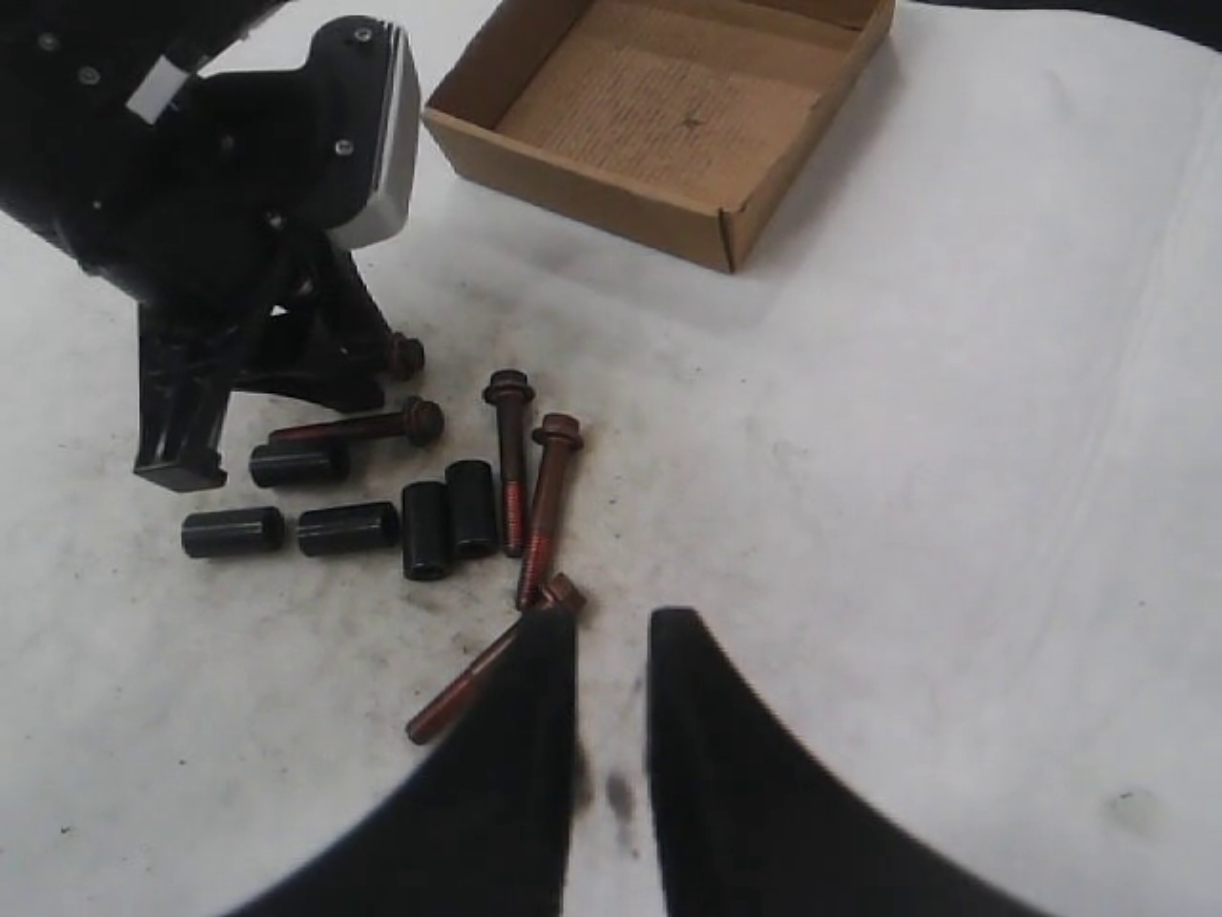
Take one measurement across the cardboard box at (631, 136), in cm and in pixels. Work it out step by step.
True size: about 16.9 cm
Opposite edges: (432, 136), (821, 136)
Size in the image = 821 - 432 = 389 px
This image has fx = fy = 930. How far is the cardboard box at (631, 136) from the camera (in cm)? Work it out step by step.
Distance from the camera = focal length * true size / size in the image = 930 * 16.9 / 389 = 40.4 cm
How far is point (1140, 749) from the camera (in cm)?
27.6
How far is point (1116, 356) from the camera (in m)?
0.33
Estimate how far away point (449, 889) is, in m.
0.06
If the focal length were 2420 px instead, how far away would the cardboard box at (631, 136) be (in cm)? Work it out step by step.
Distance from the camera = focal length * true size / size in the image = 2420 * 16.9 / 389 = 105.1 cm
